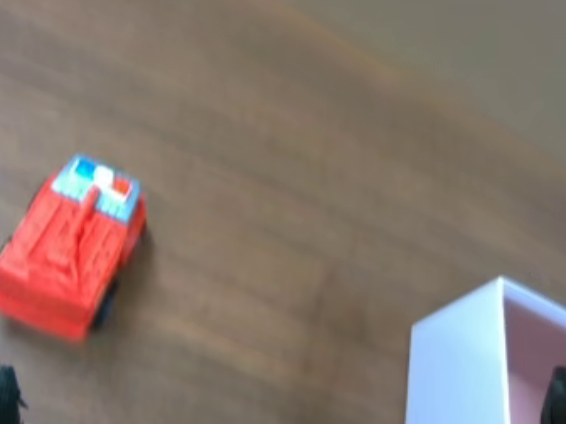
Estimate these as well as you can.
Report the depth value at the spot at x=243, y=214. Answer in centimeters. Approx. 39 cm.
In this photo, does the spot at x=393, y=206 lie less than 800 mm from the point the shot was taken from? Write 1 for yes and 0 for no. 1
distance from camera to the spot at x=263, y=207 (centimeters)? Approx. 41 cm.
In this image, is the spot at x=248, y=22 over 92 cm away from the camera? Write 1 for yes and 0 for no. 0
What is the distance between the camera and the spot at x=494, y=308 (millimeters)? Approx. 329 mm.
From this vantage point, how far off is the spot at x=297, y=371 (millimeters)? Approx. 349 mm.
